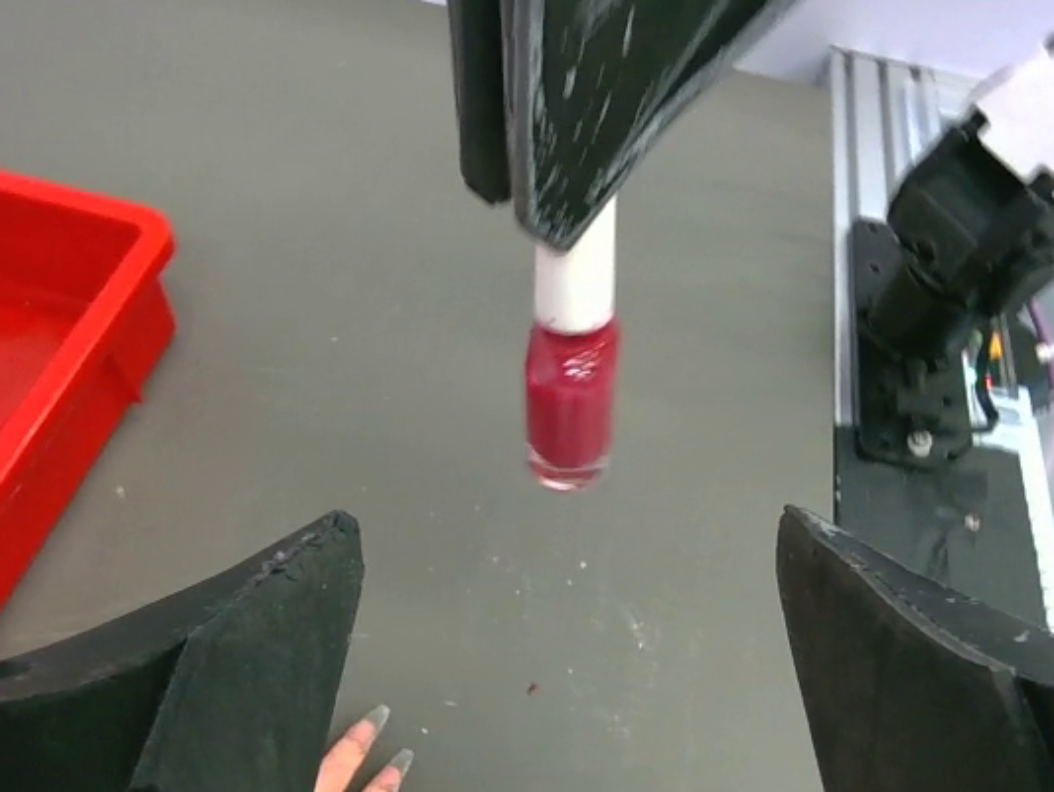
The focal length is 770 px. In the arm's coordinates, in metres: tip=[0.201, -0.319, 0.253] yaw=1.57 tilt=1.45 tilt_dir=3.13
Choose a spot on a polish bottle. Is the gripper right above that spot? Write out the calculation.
Polish bottle: at (571, 399)
Where the gripper would land: (528, 760)
Offset right in the image ≈ 0.001 m
Offset up in the image ≈ 0.027 m
Image right, in the arm's axes = (cos(yaw), sin(yaw)) = (cos(1.57), sin(1.57)) = (0.001, 1.000)
Image up, in the arm's axes = (-sin(yaw), cos(yaw)) = (-1.000, 0.001)
Move = offset right × image right + offset up × image up = 0.001 × (0.001, 1.000) + 0.027 × (-1.000, 0.001) = (-0.027, 0.001) m
New position = tip + move = (0.201, -0.319) + (-0.027, 0.001) = (0.174, -0.318) m
Distance to move = √((-0.027)² + 0.001²) = 0.027 m
Lined up (within 0.02 m)? 0.027 ≥ 0.02, so no
